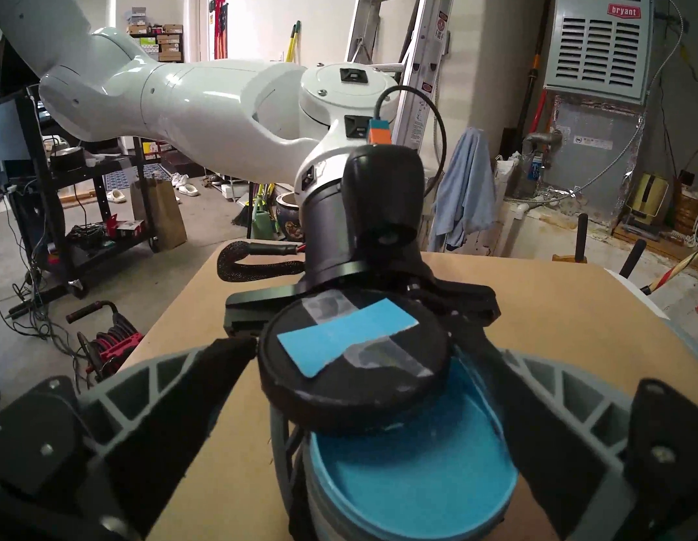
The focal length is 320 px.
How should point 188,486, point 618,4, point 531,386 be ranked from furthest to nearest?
point 618,4, point 188,486, point 531,386

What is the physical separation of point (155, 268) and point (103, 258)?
11.48 inches

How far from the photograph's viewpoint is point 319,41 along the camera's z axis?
6.309ft

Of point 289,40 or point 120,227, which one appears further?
point 289,40

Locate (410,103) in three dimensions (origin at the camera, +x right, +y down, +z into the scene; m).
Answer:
(0.217, -0.585, 1.054)

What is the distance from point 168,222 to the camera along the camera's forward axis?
200.6 centimetres

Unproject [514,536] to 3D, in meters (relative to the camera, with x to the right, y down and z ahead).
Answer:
(0.077, 0.126, 0.125)

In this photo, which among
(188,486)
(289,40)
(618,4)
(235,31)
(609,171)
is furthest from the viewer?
(235,31)

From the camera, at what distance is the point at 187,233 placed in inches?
88.92

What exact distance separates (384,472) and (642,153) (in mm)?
1625

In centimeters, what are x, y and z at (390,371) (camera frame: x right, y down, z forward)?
(1.2, 2.9, 9.2)

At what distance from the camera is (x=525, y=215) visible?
1.187 meters

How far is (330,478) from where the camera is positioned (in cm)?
8.2

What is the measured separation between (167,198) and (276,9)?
166.3 centimetres

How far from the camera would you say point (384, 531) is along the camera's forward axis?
0.232 feet

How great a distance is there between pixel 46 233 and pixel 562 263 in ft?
7.075

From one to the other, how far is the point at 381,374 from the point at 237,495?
4.56 inches

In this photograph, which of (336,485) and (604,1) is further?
(604,1)

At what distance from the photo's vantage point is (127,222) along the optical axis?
185.5 centimetres

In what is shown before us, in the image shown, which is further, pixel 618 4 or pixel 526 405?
pixel 618 4

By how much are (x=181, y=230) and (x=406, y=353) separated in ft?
7.698

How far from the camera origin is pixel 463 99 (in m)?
1.237

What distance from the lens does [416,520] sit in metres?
0.073
